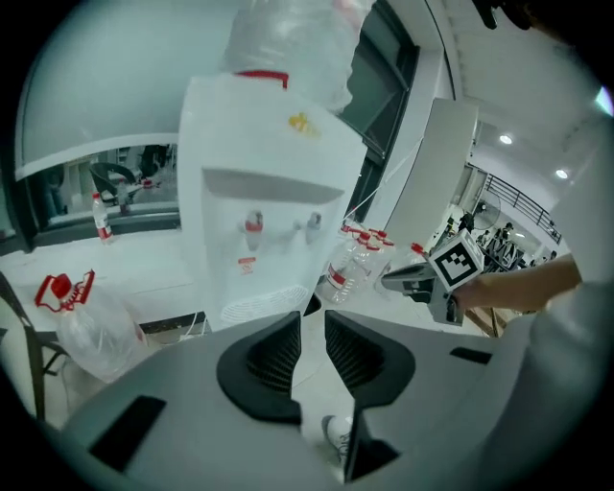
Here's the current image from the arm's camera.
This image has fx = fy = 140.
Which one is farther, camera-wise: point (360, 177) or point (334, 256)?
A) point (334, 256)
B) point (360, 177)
B)
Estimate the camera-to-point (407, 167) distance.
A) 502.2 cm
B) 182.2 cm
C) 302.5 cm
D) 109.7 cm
D)
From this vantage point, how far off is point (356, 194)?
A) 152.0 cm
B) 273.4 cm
A)
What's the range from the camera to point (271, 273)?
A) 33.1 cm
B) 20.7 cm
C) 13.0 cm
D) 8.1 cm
A)
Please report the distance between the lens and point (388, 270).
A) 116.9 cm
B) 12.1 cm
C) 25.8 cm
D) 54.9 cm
A)
